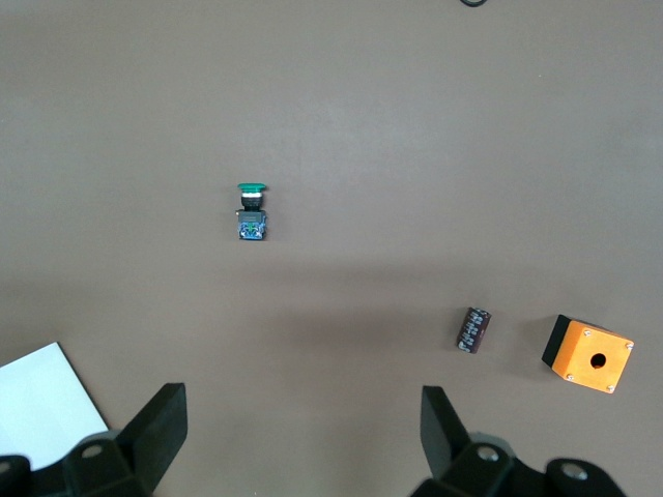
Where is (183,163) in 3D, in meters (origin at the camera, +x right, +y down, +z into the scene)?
(-0.217, -0.126, 0.577)

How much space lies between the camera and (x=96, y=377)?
627 millimetres

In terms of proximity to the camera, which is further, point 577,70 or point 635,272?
point 635,272

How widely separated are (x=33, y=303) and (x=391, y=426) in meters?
0.585

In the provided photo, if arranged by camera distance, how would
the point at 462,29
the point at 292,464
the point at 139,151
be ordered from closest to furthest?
the point at 462,29, the point at 139,151, the point at 292,464

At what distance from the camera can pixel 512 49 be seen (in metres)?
0.542

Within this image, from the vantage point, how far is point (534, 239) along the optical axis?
57.7 centimetres

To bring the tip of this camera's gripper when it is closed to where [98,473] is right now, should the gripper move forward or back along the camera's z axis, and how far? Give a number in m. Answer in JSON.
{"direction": "back", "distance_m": 0.069}

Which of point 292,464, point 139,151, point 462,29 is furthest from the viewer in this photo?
point 292,464

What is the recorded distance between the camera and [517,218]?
1.882 ft

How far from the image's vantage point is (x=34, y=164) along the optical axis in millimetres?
583

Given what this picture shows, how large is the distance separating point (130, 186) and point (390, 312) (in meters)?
0.425

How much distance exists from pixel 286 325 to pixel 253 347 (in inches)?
2.46

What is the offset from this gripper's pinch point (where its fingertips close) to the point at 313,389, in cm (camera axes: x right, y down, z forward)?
(-2.1, 15.6, 45.5)

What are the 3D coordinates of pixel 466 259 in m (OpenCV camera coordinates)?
(0.193, 0.014, 0.584)

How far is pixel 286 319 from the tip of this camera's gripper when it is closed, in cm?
44.7

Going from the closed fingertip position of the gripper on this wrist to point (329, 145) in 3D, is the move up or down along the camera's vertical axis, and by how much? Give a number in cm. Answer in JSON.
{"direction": "up", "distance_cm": 20.8}

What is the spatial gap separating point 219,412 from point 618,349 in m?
0.584

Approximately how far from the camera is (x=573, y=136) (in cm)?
55.6

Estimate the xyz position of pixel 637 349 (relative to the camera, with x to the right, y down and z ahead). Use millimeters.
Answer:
(455, 149, 595)

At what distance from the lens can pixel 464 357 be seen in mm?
605

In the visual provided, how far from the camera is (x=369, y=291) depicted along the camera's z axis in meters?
0.595

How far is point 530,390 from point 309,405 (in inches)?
13.43

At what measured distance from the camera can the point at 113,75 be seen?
563mm

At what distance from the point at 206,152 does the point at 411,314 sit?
0.381 meters

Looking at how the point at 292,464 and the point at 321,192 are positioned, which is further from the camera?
the point at 292,464
